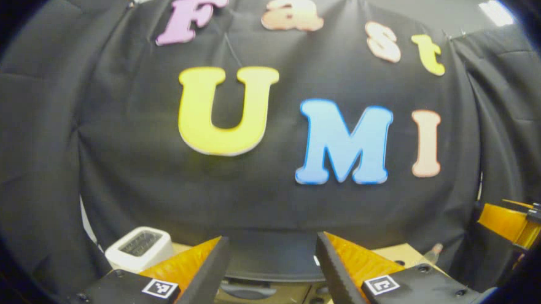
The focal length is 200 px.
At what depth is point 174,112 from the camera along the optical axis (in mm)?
641

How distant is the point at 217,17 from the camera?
0.61 meters

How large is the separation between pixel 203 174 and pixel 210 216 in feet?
0.62

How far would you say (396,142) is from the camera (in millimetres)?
666

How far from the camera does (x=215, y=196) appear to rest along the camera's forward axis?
0.67 m

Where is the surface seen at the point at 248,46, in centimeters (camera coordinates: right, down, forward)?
(-8.1, -43.9, 62.7)

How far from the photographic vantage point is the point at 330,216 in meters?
0.69

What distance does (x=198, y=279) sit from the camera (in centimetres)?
7.9

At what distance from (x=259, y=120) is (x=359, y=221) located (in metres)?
0.59

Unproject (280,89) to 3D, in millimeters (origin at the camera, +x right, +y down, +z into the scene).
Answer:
(34, -246, 648)

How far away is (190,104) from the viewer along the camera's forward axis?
0.64 m

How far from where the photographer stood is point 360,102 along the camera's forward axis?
2.160ft

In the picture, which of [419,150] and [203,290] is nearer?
[203,290]

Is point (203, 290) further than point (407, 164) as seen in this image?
No

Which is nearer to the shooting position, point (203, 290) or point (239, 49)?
point (203, 290)

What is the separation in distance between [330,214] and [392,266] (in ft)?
2.15

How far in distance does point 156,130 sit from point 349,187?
29.76 inches
